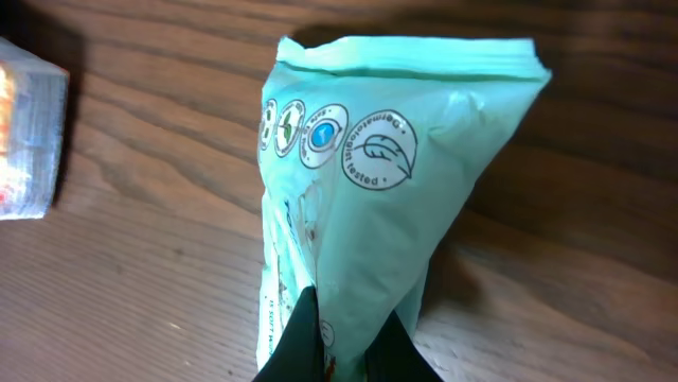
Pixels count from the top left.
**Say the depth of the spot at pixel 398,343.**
62 mm

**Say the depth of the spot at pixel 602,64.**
90 mm

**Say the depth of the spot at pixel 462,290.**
110 mm

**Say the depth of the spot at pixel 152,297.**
155 mm

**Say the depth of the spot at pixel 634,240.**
93 mm

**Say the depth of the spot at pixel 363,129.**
82 mm

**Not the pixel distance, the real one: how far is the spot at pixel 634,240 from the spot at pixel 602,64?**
48 mm

